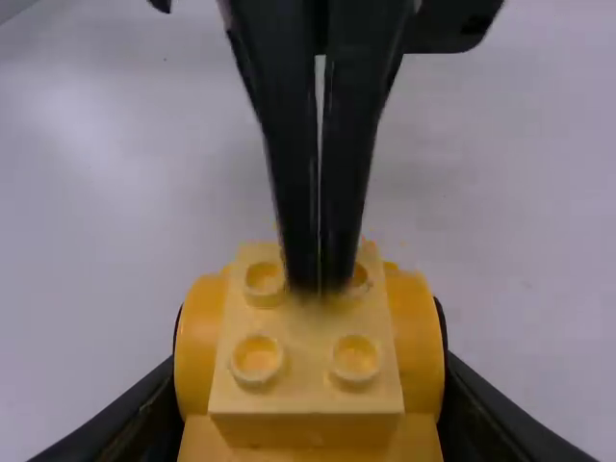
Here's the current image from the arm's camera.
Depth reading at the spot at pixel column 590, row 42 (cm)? 24.1
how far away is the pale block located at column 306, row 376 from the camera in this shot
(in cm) 6.5
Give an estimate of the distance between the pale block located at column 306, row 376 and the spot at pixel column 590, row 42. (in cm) 29.4
